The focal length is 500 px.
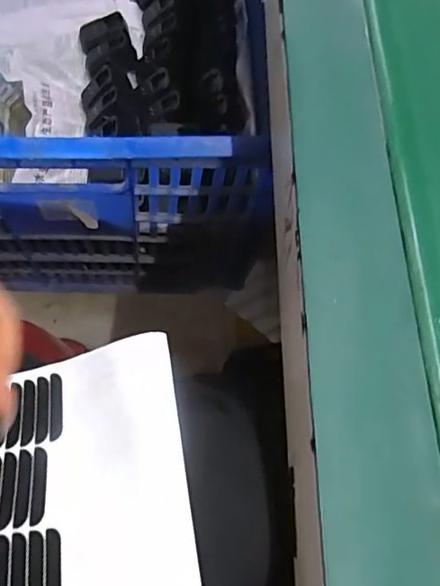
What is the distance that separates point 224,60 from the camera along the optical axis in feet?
1.980

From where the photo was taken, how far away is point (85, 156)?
36.7 centimetres

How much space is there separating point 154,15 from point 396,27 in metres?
0.834

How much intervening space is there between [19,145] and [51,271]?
1.071 ft

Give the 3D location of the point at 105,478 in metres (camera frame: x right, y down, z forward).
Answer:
(-0.062, 0.089, 0.269)

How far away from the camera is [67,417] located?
0.286 m

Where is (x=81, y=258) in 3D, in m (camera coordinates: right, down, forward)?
(-0.181, -0.050, 0.619)

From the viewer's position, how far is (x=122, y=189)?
45.0 cm

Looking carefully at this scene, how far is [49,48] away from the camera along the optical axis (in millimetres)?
639

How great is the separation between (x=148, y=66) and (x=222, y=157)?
0.306 meters

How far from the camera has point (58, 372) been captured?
297 mm

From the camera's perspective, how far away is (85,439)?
27.9 cm

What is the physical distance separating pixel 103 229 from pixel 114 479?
33.4cm

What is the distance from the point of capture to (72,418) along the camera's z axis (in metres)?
0.285

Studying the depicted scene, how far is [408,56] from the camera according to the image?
125.1 centimetres

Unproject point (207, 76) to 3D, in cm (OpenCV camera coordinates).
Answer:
(-1.9, -27.6, 59.3)
